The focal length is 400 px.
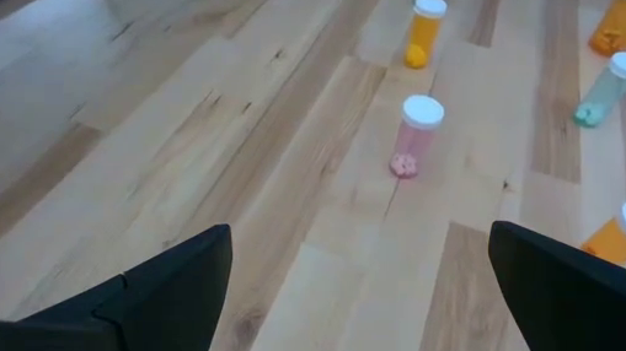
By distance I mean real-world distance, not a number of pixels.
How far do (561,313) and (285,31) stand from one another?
382 mm

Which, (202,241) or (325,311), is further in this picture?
(325,311)

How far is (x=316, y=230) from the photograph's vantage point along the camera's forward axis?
0.881ft

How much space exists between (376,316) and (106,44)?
0.346 metres

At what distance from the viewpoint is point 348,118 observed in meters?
0.335

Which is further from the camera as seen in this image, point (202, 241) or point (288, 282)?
point (288, 282)

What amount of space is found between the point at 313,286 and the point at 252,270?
39 millimetres

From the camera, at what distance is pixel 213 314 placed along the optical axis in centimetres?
9.4

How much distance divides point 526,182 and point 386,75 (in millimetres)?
155

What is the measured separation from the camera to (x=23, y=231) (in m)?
0.259

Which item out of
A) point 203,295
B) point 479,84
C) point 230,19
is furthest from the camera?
point 230,19

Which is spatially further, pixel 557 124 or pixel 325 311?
pixel 557 124

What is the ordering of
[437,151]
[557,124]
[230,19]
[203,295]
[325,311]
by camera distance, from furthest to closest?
[230,19] > [557,124] > [437,151] > [325,311] > [203,295]

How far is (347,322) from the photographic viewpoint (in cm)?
23.2

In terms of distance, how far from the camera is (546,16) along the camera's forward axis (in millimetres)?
452

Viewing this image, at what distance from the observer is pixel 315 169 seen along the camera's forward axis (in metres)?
0.300

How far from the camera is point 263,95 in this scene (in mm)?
348

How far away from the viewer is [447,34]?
419 mm

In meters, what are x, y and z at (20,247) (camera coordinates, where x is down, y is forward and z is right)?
(0.045, 0.252, -0.183)

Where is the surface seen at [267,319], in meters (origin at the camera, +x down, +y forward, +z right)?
(0.083, 0.231, -0.026)

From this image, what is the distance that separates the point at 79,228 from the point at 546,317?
26.9 cm

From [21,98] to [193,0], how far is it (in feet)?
0.651

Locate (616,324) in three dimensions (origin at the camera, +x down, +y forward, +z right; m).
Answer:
(0.025, 0.064, 0.051)
